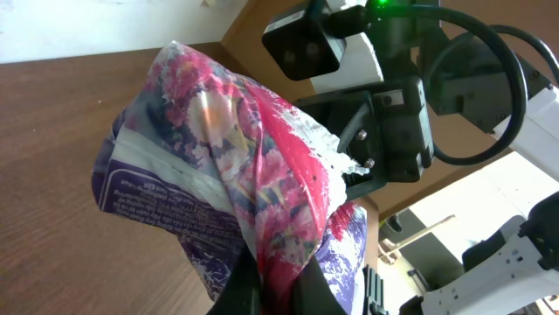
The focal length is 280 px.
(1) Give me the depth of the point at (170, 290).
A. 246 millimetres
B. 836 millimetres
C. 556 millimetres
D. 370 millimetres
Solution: D
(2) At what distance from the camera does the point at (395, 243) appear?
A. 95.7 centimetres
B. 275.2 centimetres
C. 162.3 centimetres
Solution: B
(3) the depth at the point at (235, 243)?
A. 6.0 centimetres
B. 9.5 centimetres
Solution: B
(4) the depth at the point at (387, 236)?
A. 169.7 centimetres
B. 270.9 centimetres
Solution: B
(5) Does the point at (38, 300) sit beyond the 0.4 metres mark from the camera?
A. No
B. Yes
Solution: A
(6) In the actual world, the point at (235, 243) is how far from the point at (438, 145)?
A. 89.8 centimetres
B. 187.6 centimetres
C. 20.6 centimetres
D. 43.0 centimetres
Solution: A
